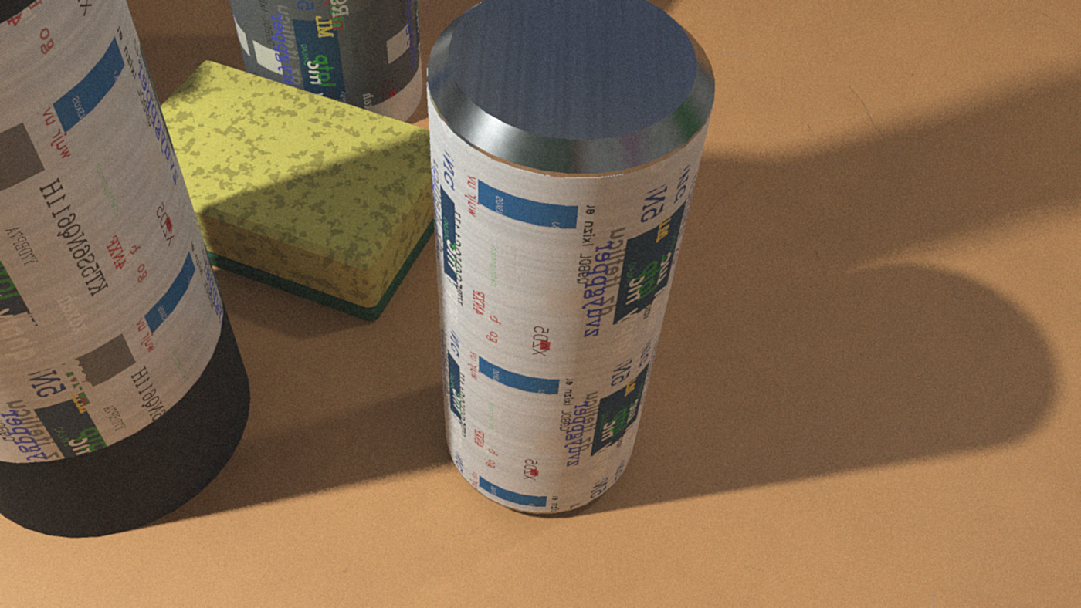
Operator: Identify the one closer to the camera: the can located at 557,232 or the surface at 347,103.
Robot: can located at 557,232
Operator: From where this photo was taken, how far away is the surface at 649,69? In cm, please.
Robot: 18.1
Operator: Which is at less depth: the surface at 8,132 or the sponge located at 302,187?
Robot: surface at 8,132
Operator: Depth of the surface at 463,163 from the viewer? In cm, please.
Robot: 17.9
